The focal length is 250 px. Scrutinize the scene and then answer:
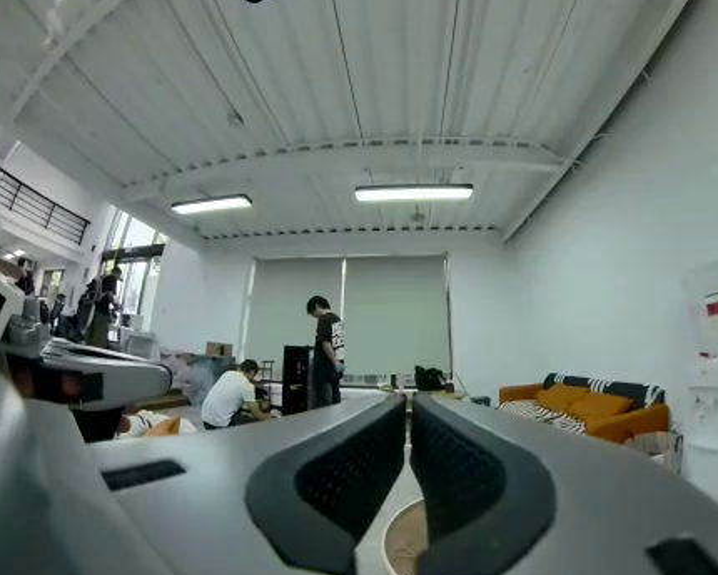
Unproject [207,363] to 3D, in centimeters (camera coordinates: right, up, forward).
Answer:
(-252.7, -124.8, 397.5)

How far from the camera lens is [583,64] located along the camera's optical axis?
932 millimetres

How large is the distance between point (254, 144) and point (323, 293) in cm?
250.4

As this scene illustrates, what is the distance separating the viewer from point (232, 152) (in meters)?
2.430

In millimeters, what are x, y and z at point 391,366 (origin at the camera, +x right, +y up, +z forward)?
(475, -1223, 3789)

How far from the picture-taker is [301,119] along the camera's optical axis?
1968mm

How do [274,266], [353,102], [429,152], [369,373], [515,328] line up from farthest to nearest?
[274,266]
[369,373]
[515,328]
[429,152]
[353,102]

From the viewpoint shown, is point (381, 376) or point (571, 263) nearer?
point (571, 263)

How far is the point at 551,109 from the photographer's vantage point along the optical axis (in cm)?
138.5

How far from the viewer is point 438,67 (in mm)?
1334

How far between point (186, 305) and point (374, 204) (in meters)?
4.166

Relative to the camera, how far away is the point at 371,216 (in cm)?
360.6

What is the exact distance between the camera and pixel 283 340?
4.256m

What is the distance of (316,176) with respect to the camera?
276.4cm

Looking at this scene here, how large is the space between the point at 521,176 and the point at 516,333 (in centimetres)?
223.2

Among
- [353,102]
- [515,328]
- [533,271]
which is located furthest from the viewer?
[515,328]

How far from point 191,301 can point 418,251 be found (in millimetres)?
4394

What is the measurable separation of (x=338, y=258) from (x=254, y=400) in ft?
8.523

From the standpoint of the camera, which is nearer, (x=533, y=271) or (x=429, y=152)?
(x=429, y=152)

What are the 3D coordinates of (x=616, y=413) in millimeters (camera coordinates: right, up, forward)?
(1694, -909, 1079)

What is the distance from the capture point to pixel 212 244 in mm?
4826

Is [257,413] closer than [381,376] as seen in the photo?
Yes

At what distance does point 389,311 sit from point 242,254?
2887 mm
